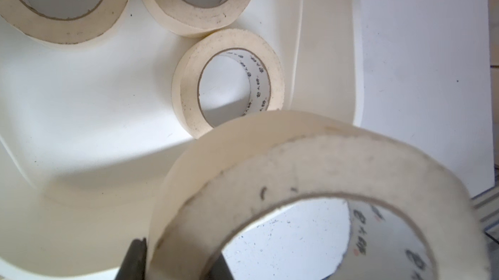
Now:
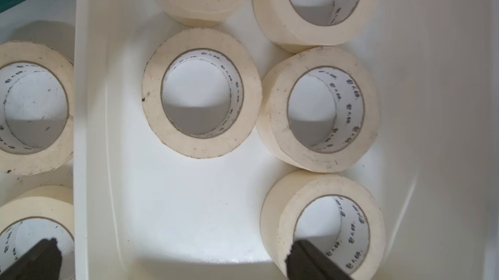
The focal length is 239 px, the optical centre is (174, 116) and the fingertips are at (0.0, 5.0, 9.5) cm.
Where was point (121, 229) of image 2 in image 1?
[20, 150]
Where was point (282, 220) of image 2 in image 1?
[183, 87]
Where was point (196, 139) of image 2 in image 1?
[67, 22]
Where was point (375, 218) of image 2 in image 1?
[272, 62]
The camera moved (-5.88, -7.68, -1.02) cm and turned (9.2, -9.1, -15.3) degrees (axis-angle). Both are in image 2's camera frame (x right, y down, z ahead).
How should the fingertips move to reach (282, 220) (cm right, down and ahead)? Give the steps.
Same point in image 1: (183, 87)
Lens distortion: small, but non-square pixels can throw off triangulation
Estimated depth ≈ 23.3 cm
Right of the camera ≈ 10.5 cm
Down from the camera ≈ 9.5 cm
Offset = (right, down, depth) - fingertips = (10.5, 9.5, 23.3) - (0.0, 5.0, 9.5) = (10.5, 4.5, 13.8) cm
Is that point where the fingertips would close? no
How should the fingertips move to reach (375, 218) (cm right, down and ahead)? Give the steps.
Same point in image 1: (272, 62)
Lens distortion: small, but non-square pixels can throw off triangulation
Estimated depth ≈ 24.1 cm
Right of the camera ≈ 20.3 cm
Down from the camera ≈ 9.7 cm
Offset = (right, down, depth) - fingertips = (20.3, 9.7, 24.1) - (0.0, 5.0, 9.5) = (20.3, 4.7, 14.6) cm
Is that point where the fingertips would close? no
